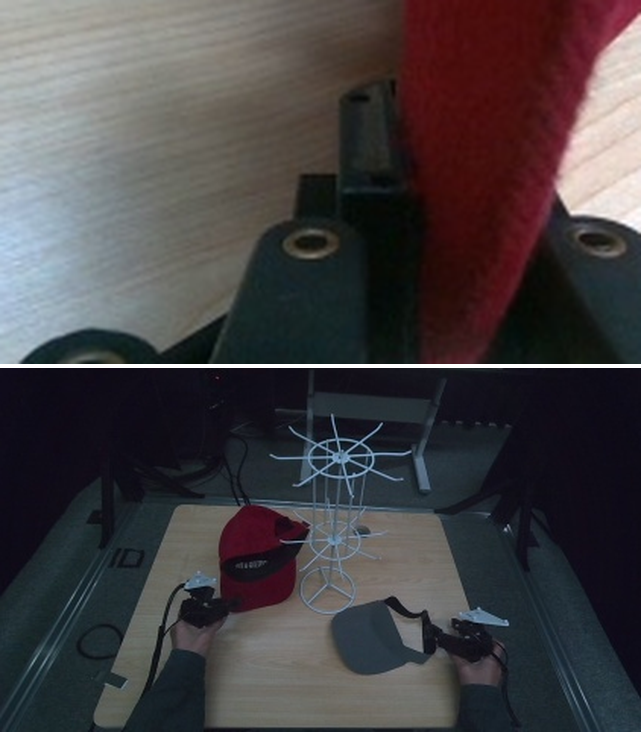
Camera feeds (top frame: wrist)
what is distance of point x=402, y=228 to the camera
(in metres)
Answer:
0.083 m
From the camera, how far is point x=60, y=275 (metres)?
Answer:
0.132 m
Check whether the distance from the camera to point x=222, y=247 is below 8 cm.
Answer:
no
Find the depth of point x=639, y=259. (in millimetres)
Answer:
72 mm
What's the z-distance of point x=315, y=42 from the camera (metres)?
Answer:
0.171 m
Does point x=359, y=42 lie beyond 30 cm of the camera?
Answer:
no
